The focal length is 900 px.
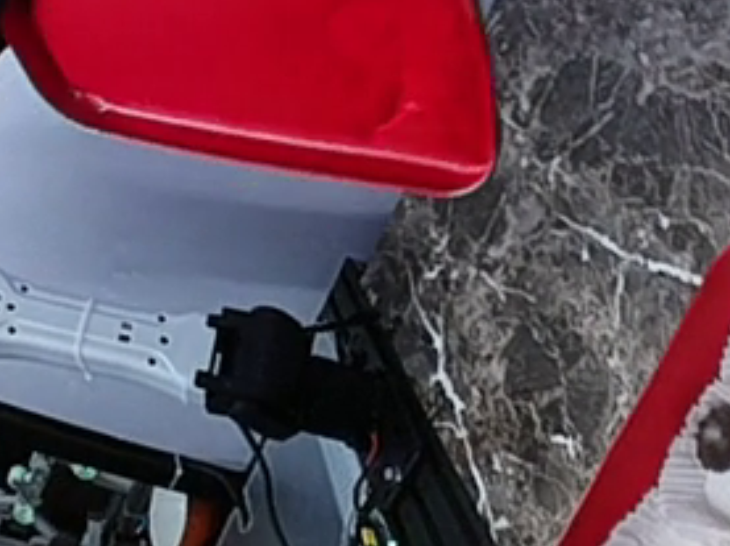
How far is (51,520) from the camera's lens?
1.453 metres

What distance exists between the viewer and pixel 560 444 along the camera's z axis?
50.8 centimetres

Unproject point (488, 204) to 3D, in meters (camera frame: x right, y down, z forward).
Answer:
(0.094, -0.051, 0.677)

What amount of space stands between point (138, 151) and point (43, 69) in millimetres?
514

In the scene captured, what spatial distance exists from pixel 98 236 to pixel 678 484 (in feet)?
2.016

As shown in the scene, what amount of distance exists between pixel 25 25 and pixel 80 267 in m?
0.583

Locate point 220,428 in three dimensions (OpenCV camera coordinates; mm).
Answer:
(-156, 169, 962)

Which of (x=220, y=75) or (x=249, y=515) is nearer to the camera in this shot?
(x=220, y=75)

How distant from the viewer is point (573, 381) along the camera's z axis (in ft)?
1.691

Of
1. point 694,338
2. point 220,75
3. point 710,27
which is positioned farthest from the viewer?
point 710,27

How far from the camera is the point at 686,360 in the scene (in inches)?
14.65

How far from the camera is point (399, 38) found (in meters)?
0.233

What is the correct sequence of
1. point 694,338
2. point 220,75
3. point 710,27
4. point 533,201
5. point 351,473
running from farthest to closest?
point 351,473 > point 533,201 > point 710,27 > point 694,338 > point 220,75

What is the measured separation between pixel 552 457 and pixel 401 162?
0.297 m

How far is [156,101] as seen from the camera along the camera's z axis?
29.7cm

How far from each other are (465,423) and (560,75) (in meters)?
0.257

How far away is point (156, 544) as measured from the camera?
41.14 inches

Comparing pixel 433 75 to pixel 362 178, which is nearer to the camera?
pixel 433 75

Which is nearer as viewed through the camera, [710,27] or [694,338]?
[694,338]

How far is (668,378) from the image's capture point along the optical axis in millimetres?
374

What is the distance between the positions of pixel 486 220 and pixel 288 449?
1.143 feet

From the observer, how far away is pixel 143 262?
2.828ft

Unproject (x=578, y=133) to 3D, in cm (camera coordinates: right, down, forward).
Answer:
(14.3, -9.2, 58.9)
